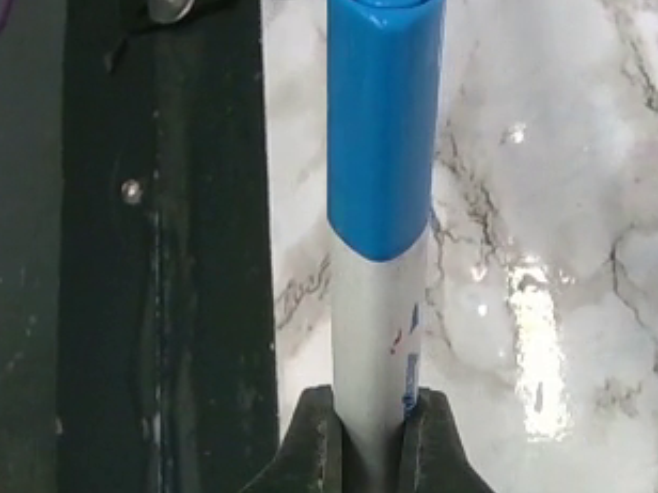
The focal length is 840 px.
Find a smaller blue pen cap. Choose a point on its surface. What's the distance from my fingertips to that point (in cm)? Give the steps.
Where the fingertips would meet: pixel (383, 412), depth ≈ 14.9 cm
Smaller blue pen cap: pixel (385, 18), depth ≈ 8.1 cm
Ahead = object depth - fingertip depth = 8.1 - 14.9 = -6.8 cm
Right of the fingertips ≈ 0.3 cm
Down from the fingertips ≈ -4.7 cm
Straight-line distance = √(ahead² + right² + down²) = √((-6.8)² + 0.3² + (-4.7)²) = 8.3 cm
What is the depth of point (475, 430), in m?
0.316
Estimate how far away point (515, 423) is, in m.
0.310
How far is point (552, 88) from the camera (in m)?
0.331
